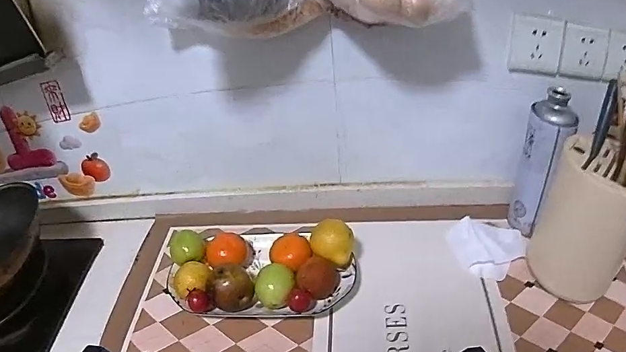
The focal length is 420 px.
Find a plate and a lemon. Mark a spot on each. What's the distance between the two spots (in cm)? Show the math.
Plate: pixel (260, 244), depth ≈ 65.2 cm
Lemon: pixel (332, 241), depth ≈ 56.0 cm
Gap in the image plane ≈ 10.1 cm
Depth gap = 65.2 - 56.0 = 9.2 cm
Total distance = sqrt(gap in the image plane^2 + depth gap^2) = sqrt(10.1^2 + 9.2^2) = 13.7 cm
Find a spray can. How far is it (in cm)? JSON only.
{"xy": [552, 120], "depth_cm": 47.9}
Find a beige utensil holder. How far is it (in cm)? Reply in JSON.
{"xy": [589, 220], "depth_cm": 42.0}
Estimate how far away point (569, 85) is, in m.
0.506
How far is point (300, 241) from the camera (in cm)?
59.0
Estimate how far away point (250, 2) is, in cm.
40.7
